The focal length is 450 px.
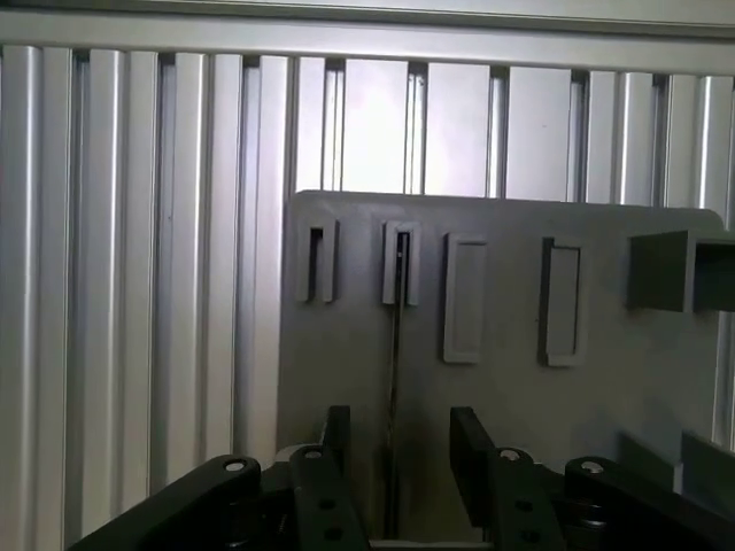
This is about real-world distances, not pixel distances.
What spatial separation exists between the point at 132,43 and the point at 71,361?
0.155m

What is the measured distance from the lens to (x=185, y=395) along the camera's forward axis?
0.215 meters

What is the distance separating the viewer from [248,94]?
0.218m

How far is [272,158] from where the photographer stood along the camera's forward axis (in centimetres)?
21.5

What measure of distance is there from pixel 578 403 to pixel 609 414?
16mm

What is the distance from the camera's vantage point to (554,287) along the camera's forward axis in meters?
0.204

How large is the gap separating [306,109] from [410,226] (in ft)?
0.266

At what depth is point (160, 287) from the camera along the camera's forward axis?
217mm

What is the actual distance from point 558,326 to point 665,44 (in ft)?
0.492

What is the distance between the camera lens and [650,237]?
0.197m

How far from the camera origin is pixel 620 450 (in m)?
0.211

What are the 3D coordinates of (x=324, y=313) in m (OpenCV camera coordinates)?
(-0.020, 0.015, 0.211)

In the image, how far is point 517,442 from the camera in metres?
0.212

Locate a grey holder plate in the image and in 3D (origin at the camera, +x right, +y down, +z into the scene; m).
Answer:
[505, 264], at (0.065, -0.008, 0.210)

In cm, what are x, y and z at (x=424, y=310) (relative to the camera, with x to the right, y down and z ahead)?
(2.7, 1.4, 21.0)
